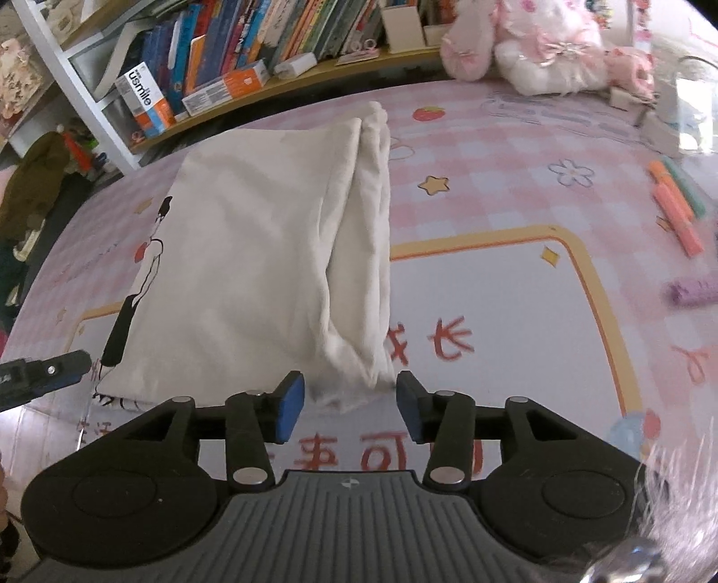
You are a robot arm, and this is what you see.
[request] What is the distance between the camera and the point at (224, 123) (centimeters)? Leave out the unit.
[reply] 53.9
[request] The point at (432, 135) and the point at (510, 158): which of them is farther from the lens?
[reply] point at (432, 135)
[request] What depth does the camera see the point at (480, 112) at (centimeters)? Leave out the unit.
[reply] 31.1
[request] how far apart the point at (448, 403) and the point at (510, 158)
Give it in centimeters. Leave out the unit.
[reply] 25.6
